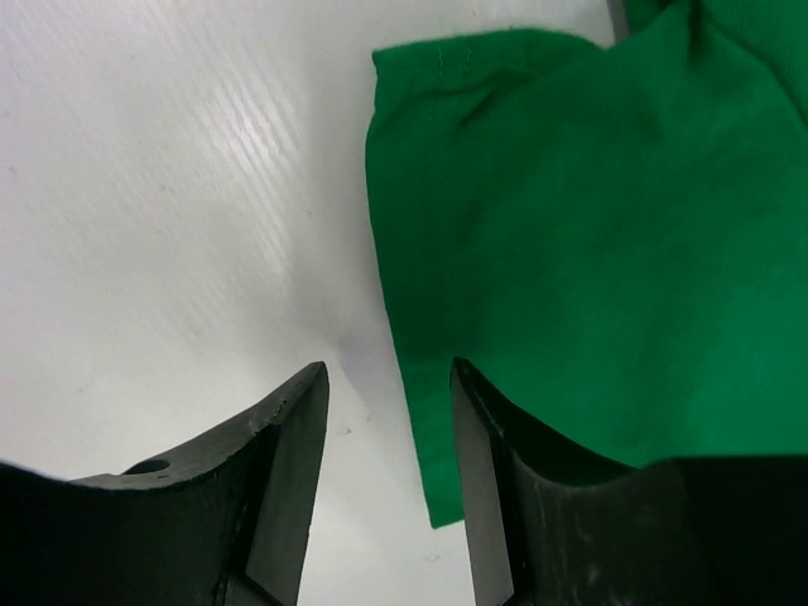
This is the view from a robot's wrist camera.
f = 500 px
1. What lateral offset separates the cloth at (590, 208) from the gripper's fingertips?
right: 5.5cm
2. Please report the distance between the lens and the cloth.
13.4cm
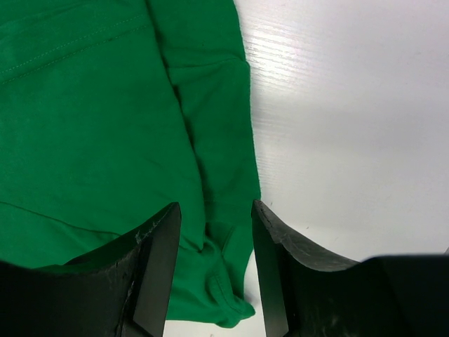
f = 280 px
3. What lateral offset separates the green cloth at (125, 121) from the gripper's fingertips?
left: 6.4cm
4. Please report the distance between the lens and the green cloth.
19.2cm
